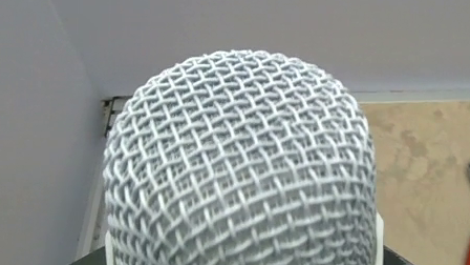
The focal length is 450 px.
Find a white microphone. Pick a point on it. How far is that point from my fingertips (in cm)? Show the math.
Where the fingertips would meet: at (258, 209), depth ~ 14.8 cm
White microphone: at (247, 233), depth ~ 6.3 cm
Forward = object depth - fingertip depth = 6.3 - 14.8 = -8.5 cm
Right of the fingertips ~ 0.3 cm
Down from the fingertips ~ -1.1 cm
Total distance = sqrt(forward**2 + right**2 + down**2) = sqrt((-8.5)**2 + 0.3**2 + (-1.1)**2) = 8.6 cm
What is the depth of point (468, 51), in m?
0.65
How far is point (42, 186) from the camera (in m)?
0.52
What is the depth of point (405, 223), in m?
0.57
